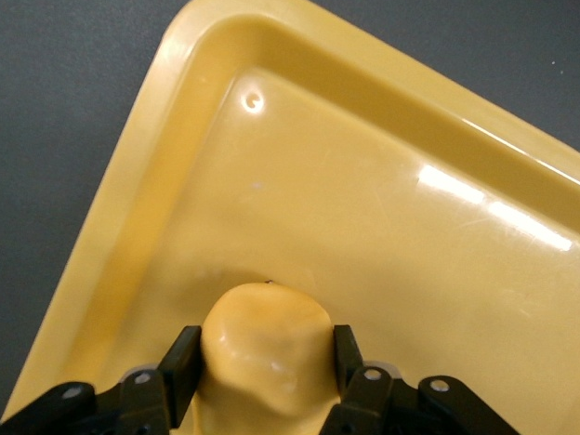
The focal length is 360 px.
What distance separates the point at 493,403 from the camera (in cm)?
19.3

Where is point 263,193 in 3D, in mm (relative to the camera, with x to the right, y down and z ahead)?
(-13, -11, 173)

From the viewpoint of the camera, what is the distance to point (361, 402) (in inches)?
3.72

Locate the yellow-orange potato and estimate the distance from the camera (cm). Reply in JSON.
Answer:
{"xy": [264, 352], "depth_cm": 12.9}

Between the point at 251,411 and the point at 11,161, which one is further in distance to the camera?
the point at 11,161

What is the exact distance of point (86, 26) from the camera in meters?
0.162

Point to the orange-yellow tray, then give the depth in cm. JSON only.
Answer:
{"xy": [381, 201], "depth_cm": 17.7}

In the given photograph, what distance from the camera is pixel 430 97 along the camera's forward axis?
0.149 meters

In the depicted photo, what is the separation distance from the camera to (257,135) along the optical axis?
0.558 ft

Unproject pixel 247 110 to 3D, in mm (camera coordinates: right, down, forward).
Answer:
(-20, -50, 169)

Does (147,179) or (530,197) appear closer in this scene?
(147,179)

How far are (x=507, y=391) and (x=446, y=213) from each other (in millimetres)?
105

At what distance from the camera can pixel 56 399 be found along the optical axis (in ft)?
0.331

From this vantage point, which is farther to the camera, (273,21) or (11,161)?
(11,161)

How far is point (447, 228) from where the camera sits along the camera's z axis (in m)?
0.181

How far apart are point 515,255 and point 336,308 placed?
0.096 metres

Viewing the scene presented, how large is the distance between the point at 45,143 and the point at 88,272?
6.7cm

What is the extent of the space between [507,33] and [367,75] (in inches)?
3.25

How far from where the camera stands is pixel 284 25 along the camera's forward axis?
146 mm
